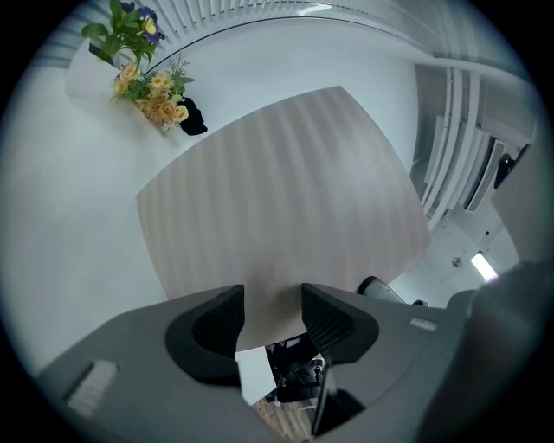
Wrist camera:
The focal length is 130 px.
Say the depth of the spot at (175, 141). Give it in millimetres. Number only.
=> 289
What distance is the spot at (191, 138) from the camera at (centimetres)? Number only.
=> 42.1
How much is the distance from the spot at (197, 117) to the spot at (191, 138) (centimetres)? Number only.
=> 9.4
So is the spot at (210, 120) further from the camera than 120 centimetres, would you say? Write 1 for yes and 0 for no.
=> 0
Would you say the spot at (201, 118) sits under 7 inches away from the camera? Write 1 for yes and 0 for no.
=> 0
